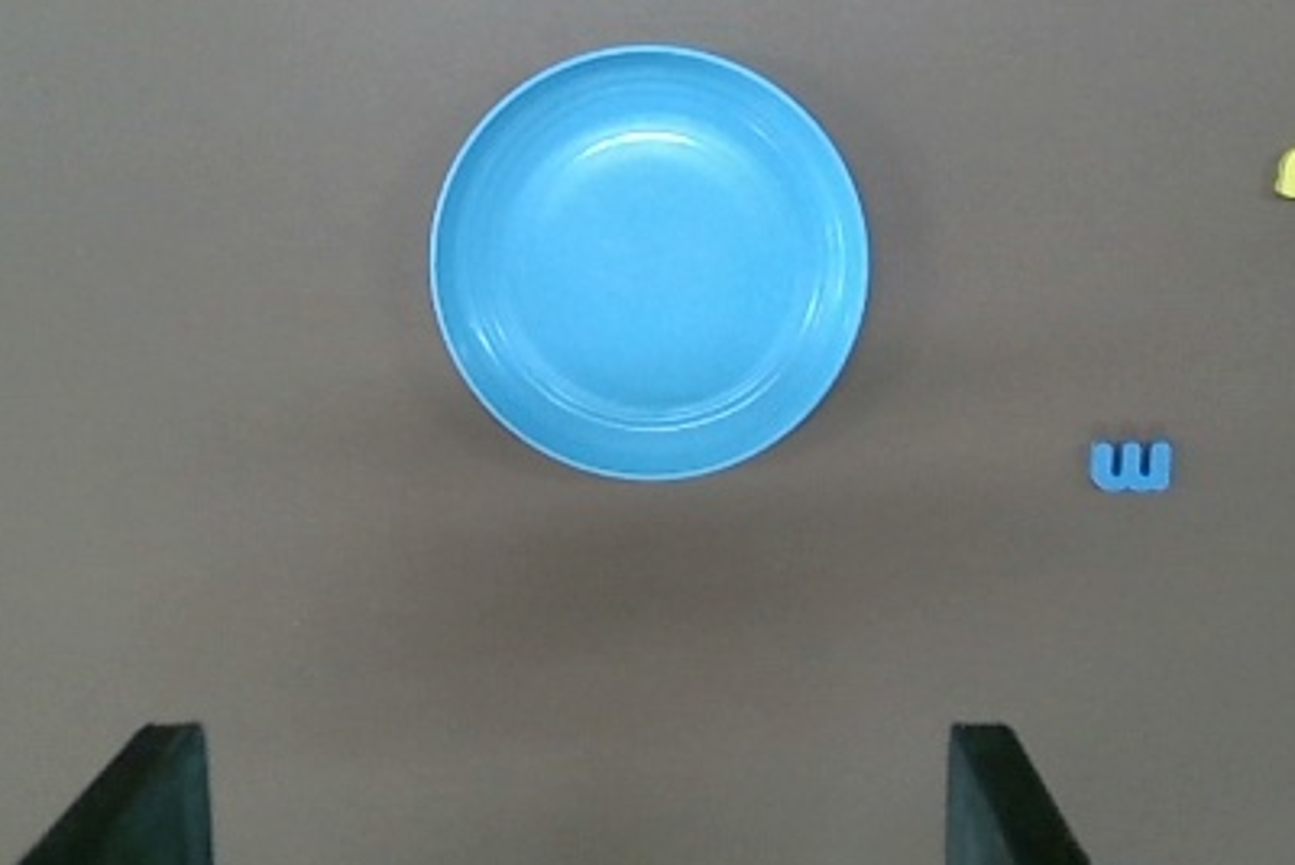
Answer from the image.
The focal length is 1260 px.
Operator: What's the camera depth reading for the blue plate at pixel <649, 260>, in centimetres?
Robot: 58.4 centimetres
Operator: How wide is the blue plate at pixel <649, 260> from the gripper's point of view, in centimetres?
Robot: 19.5 centimetres
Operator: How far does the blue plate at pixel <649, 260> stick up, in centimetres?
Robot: 2.2 centimetres
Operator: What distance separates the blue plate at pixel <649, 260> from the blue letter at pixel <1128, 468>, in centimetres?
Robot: 24.8 centimetres
